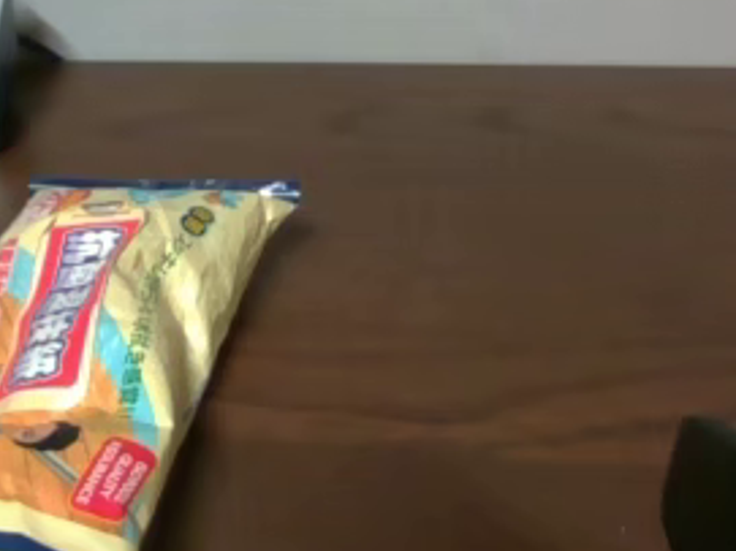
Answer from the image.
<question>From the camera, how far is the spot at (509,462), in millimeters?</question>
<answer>That's 321 millimeters.</answer>
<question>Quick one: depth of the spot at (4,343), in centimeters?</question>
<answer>It's roughly 30.1 centimeters from the lens.</answer>
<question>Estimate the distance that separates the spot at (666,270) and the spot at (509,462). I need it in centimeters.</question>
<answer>That's roughly 14.2 centimeters.</answer>
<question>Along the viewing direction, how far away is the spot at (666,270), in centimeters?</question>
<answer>Maybe 41.7 centimeters.</answer>
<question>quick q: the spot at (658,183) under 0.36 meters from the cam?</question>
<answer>nope</answer>
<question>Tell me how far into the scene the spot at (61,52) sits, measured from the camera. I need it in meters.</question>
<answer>Roughly 0.576 meters from the viewpoint.</answer>
